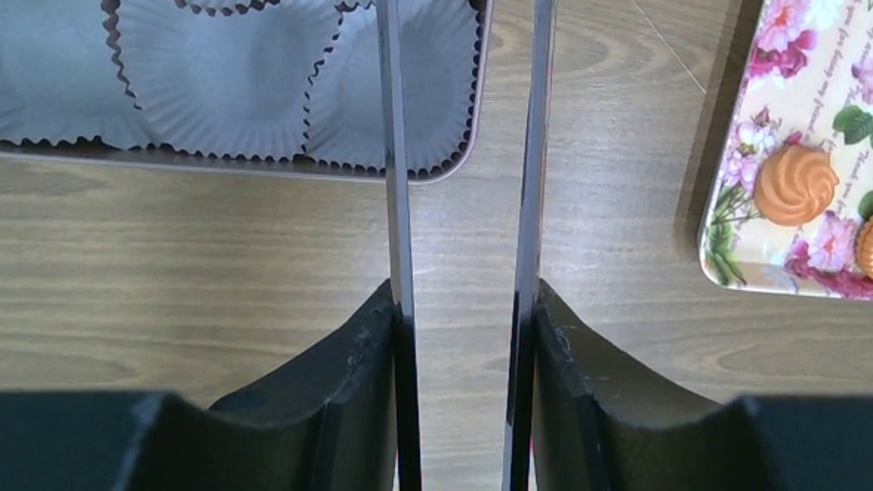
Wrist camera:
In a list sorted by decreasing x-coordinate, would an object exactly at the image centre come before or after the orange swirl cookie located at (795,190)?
after

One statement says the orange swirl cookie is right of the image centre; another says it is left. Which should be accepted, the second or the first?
the first

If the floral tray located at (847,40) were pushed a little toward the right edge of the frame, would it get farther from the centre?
yes

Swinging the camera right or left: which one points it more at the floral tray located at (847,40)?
right

